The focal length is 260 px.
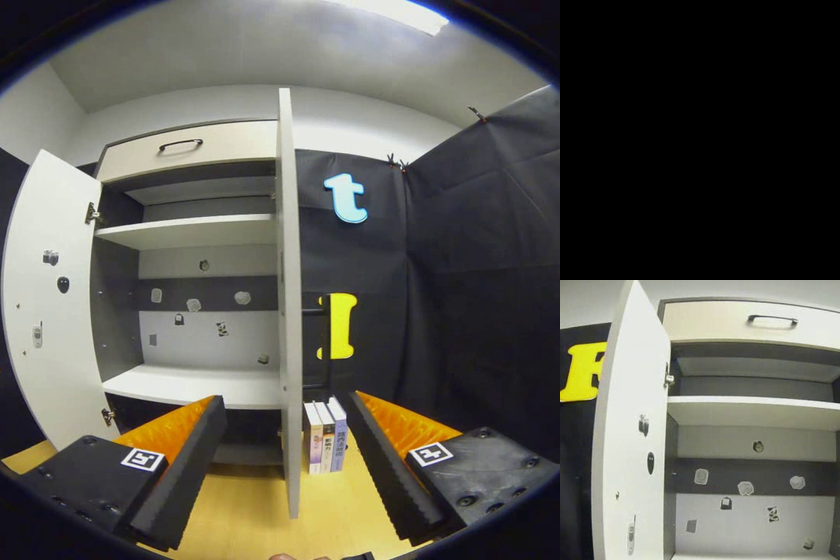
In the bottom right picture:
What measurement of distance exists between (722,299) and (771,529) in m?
0.764

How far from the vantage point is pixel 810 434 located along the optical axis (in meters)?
0.772

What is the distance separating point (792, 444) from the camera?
2.542 feet

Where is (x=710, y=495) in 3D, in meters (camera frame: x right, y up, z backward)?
(0.032, -0.261, -0.757)

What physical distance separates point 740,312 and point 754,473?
527 millimetres

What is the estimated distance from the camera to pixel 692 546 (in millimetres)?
710

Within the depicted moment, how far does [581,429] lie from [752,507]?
68.1 centimetres

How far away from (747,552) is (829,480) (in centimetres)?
36.8

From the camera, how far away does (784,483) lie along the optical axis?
2.433 ft

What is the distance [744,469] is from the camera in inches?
30.44

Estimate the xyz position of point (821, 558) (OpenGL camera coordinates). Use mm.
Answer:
(362, -430, -584)

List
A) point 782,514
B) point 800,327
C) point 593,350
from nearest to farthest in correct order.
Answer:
point 800,327 < point 782,514 < point 593,350

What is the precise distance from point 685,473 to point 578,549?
526mm

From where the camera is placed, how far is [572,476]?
0.846m

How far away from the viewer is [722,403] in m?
0.573

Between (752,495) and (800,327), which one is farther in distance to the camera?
(752,495)

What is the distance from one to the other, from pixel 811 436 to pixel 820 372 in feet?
0.768

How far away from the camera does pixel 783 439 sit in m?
0.785

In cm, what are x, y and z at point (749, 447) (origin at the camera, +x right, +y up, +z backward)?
(15.5, -9.2, -79.1)

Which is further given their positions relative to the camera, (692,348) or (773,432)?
(773,432)

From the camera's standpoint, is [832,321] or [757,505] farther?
[757,505]

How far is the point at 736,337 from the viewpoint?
57.6 centimetres

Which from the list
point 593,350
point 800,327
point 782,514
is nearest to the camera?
point 800,327
